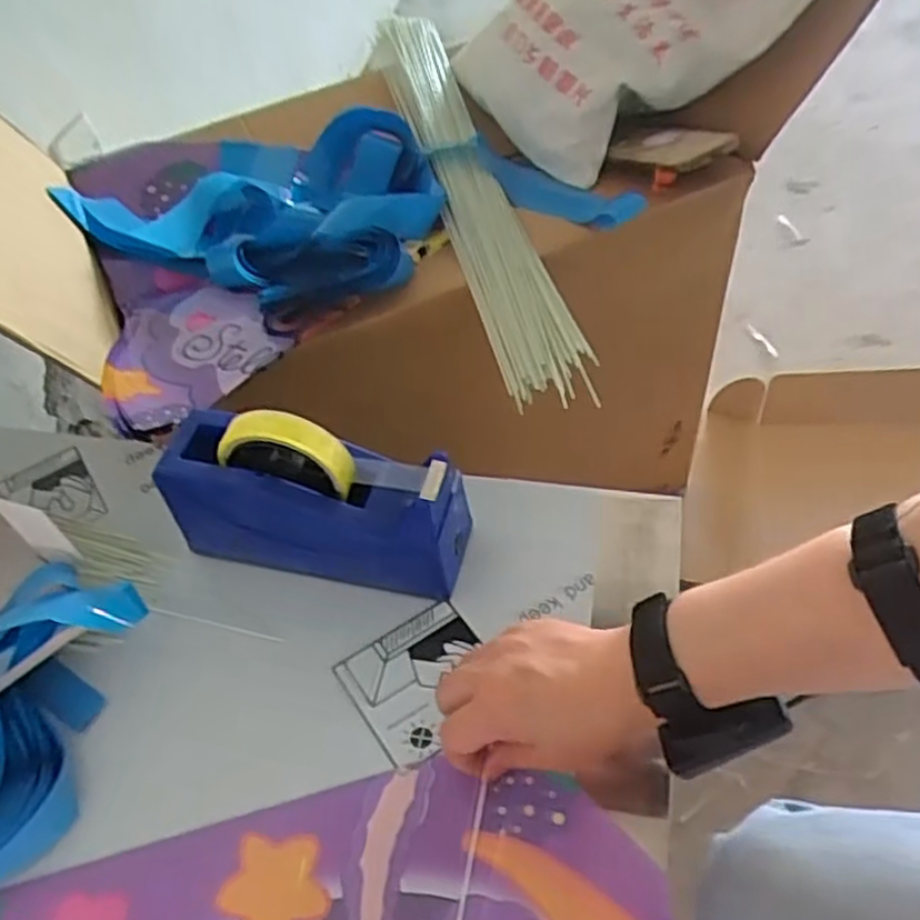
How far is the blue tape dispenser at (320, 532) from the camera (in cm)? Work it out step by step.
Endpoints: (154, 472), (471, 534)
Physical size ≈ 22.3 cm
Size in the image = √((471 - 154)² + (534 - 472)²) = 323 px
Focal length ≈ 810 px
Depth = focal length · physical size / size in the image = 810 · 22.3 / 323 = 55.9 cm
